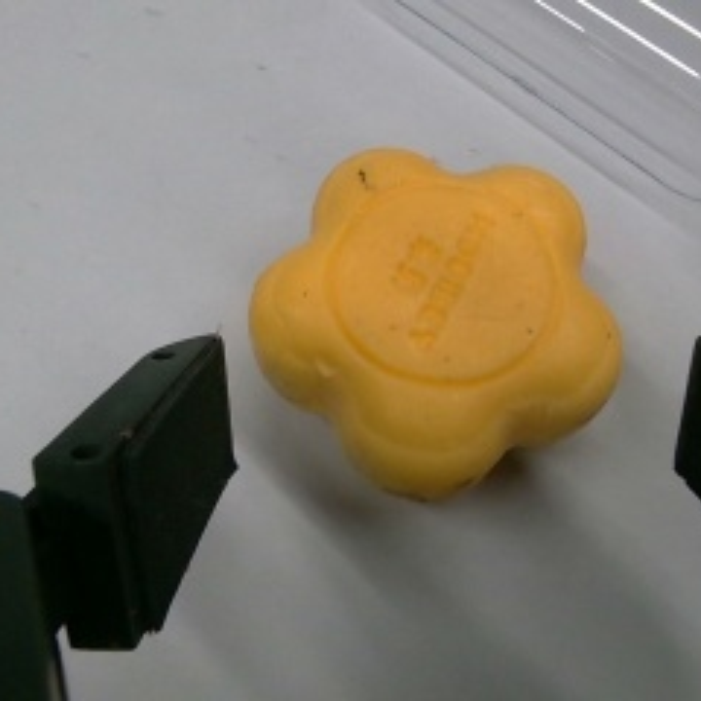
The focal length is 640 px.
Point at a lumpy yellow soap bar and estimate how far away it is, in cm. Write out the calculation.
Location: (436, 331)
Endpoints: (280, 390), (582, 230)
Apparent size = √((582 - 280)² + (390 - 230)²) = 342 px
True size ≈ 6.0 cm
Depth = focal length · true size / apparent size = 640 · 6.0 / 342 = 11.2 cm
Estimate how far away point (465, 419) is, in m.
0.099
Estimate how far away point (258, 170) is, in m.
0.154
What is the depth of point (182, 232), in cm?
14.8
